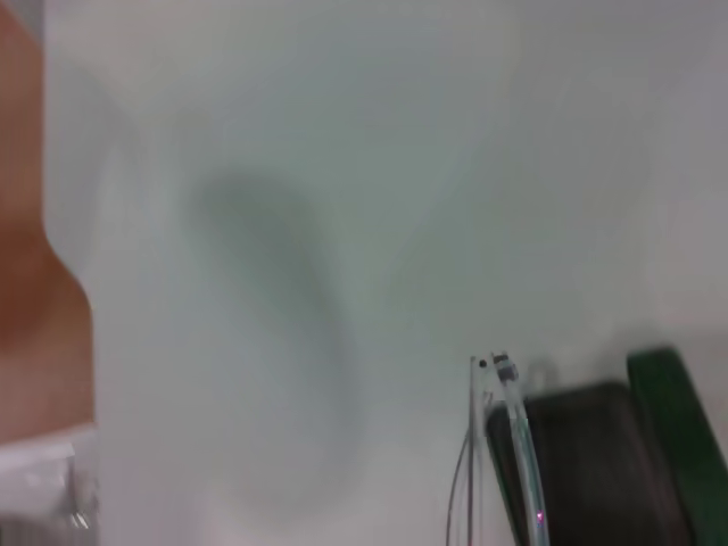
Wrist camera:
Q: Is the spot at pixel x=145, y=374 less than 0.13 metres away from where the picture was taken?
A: no
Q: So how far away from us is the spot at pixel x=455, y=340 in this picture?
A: 30.6 centimetres
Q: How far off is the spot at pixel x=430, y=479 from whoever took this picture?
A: 28.6 centimetres
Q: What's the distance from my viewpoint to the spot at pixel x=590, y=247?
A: 32.1 centimetres
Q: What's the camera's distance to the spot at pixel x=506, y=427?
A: 29.1 centimetres
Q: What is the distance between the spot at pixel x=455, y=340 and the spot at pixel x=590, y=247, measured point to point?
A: 7.8 centimetres
